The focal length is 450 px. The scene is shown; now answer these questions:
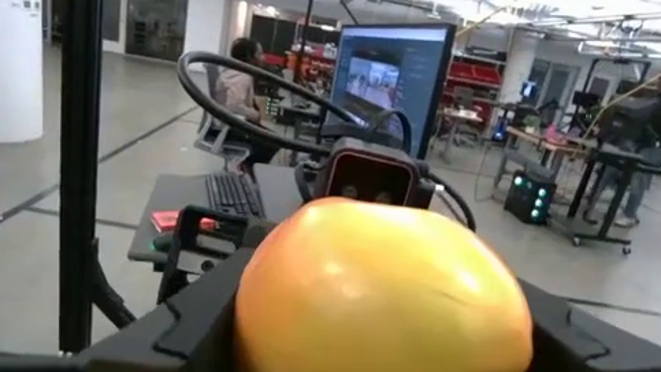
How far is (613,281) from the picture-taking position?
3843 mm

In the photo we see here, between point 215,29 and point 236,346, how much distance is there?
6312 millimetres

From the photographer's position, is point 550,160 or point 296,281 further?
point 550,160

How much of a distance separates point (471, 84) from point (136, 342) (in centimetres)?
662.1

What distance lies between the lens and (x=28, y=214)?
306.3 cm

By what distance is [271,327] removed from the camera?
0.069 meters

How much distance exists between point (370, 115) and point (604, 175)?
445.4cm

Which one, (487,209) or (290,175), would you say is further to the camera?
(487,209)

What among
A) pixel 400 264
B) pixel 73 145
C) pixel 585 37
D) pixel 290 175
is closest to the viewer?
pixel 400 264

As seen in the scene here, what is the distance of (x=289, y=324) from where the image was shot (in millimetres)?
68

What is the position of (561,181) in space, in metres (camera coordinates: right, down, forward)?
(2.736, -0.053, 5.362)

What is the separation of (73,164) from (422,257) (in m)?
0.566

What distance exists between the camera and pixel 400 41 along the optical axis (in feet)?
3.437

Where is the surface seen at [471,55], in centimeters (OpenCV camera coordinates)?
(190.2, -176.8, 611.1)

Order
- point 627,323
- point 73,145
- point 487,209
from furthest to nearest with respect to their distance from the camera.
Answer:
point 487,209 > point 627,323 > point 73,145

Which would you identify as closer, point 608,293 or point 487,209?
point 608,293

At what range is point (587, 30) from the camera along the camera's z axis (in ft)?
18.786

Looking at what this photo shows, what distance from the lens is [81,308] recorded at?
2.037 ft

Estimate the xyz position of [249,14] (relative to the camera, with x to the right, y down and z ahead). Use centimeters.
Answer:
(-107.6, -227.1, 584.7)

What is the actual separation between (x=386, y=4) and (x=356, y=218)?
19.548ft

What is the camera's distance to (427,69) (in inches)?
35.38

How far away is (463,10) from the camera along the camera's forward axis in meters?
5.466

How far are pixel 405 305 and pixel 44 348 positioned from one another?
2.401 m
